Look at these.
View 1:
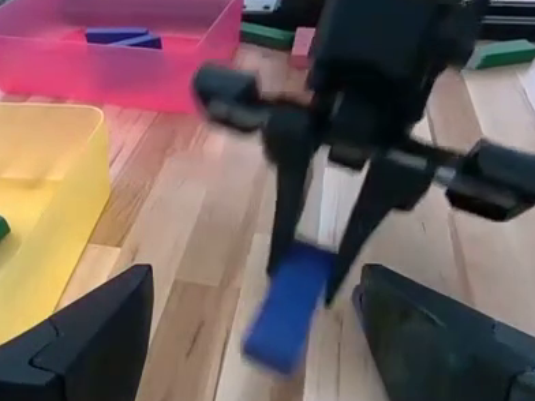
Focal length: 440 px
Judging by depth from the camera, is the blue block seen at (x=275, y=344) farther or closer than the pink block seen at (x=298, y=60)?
Closer
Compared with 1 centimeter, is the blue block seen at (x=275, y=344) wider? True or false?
True
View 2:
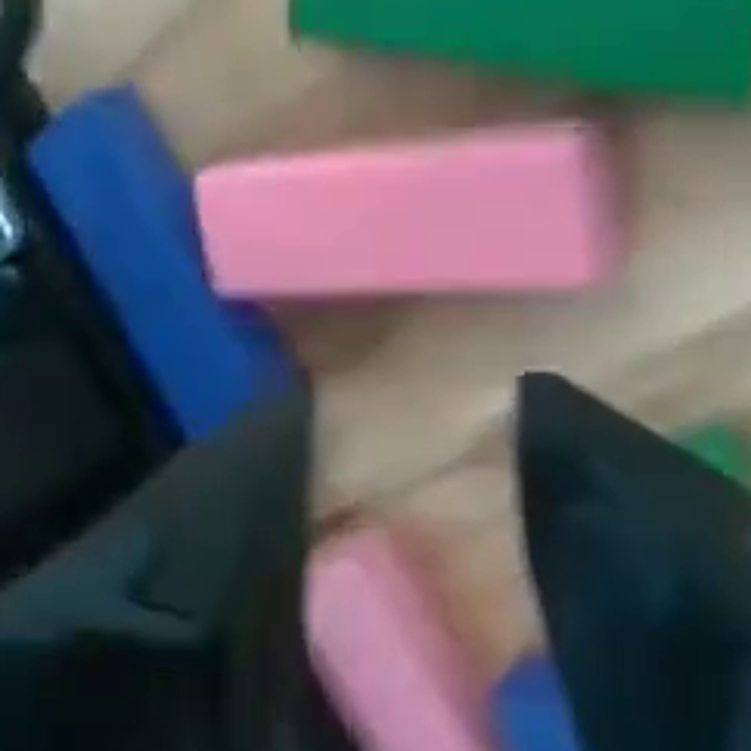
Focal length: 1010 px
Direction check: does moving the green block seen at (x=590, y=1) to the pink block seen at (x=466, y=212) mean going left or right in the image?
Left
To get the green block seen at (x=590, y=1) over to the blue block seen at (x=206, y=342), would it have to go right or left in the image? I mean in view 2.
Left
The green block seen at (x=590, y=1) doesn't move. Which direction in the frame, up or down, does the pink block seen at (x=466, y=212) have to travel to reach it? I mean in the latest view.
Up
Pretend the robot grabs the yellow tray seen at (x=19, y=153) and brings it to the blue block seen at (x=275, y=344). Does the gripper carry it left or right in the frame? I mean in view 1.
Right
